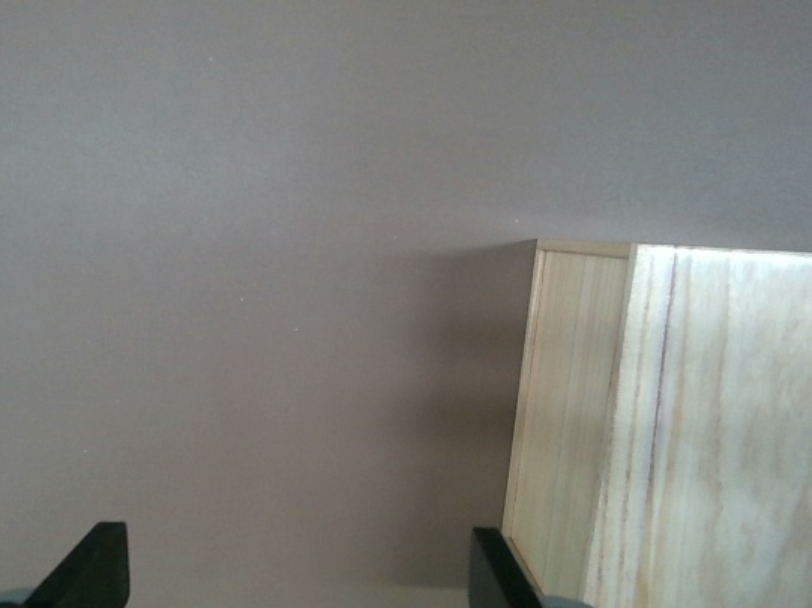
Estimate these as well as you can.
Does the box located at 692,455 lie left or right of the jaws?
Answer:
Should be right.
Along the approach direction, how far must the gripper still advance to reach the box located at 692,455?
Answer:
The box located at 692,455 is 267 mm ahead.
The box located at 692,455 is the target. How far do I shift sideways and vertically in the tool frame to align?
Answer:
The gripper should go 278 mm to the right and 47 mm down.
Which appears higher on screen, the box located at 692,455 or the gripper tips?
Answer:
The box located at 692,455 is higher in the photo.
